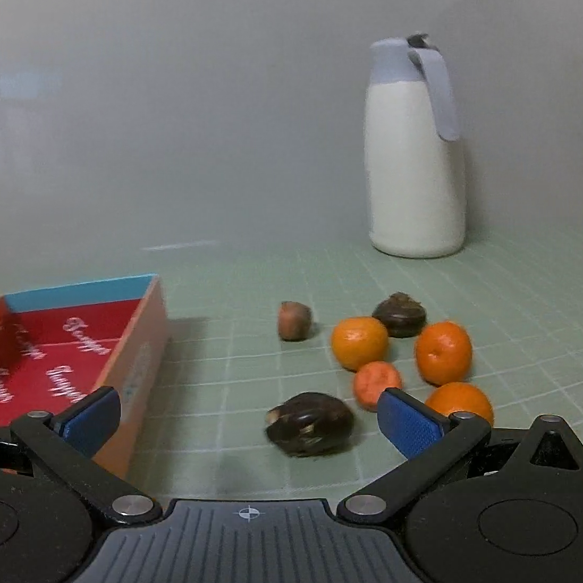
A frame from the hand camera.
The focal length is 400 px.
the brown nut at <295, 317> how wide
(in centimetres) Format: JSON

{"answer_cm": 2.7}

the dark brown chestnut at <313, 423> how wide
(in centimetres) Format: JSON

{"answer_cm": 4.4}

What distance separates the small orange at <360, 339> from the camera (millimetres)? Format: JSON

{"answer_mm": 246}

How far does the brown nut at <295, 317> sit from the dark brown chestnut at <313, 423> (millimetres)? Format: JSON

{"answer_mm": 127}

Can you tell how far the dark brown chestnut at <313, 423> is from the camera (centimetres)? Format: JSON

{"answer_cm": 18.1}

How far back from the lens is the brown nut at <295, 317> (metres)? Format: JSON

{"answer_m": 0.300}

